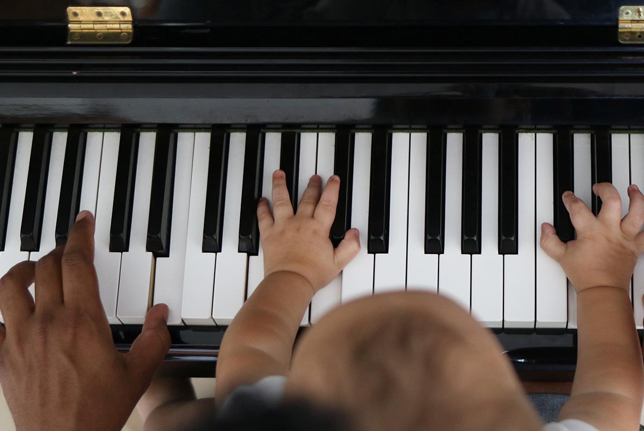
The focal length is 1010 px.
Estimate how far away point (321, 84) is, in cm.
72.0
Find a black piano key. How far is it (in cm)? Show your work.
Location: (162, 192)
Edges: (157, 256), (166, 125)
Size in the image = √((166 − 157)² + (256 − 125)²) = 131 px
Physical size ≈ 9.8 cm
Distance from the camera = focal length × physical size ÷ size in the image = 1010 × 9.8 ÷ 131 = 75.6 cm
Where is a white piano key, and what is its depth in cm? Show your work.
Location: (526, 243)
Edges: (518, 327), (530, 133)
Size in the image = √((530 − 518)² + (327 − 133)²) = 194 px
Physical size ≈ 14.2 cm
Distance from the camera = focal length × physical size ÷ size in the image = 1010 × 14.2 ÷ 194 = 73.9 cm
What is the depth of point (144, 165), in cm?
76.8
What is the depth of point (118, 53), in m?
0.728
